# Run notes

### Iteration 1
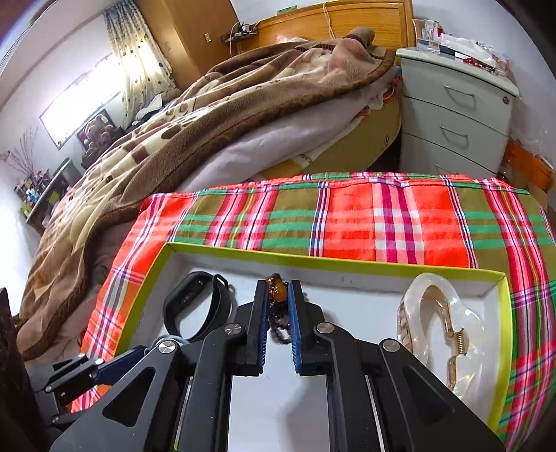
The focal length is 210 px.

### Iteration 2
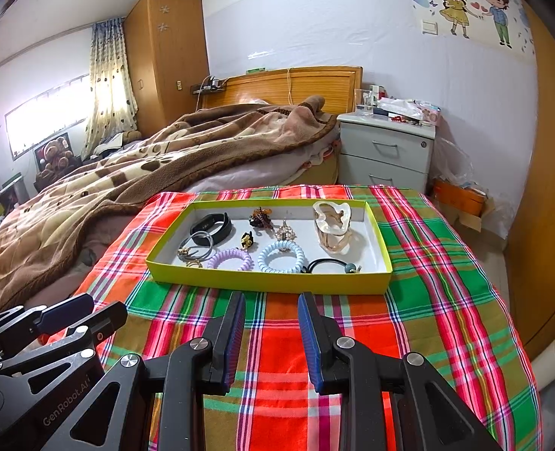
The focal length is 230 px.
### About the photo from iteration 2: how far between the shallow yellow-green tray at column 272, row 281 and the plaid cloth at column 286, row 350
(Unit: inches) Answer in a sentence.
Between the shallow yellow-green tray at column 272, row 281 and the plaid cloth at column 286, row 350, the distance is 2.8 inches.

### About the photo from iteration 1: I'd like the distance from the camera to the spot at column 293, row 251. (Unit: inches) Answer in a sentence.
The estimated depth of the spot at column 293, row 251 from the camera is 6.6 inches.

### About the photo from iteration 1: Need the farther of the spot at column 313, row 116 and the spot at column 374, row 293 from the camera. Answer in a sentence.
Seen from the camera, of the spot at column 313, row 116 and the spot at column 374, row 293 the further one is the spot at column 313, row 116.

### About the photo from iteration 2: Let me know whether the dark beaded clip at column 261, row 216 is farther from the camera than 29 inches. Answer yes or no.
no

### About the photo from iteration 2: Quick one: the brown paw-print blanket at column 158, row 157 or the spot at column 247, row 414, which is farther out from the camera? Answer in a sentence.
Between the spot at column 247, row 414 and the brown paw-print blanket at column 158, row 157, the one lying at greater depth is the brown paw-print blanket at column 158, row 157.

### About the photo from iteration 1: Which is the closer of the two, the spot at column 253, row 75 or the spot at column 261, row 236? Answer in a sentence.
In the comparison between the spot at column 253, row 75 and the spot at column 261, row 236, the closer to the camera is the spot at column 261, row 236.

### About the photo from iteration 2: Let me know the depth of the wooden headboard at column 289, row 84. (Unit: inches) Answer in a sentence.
The estimated depth of the wooden headboard at column 289, row 84 from the camera is 51.7 inches.

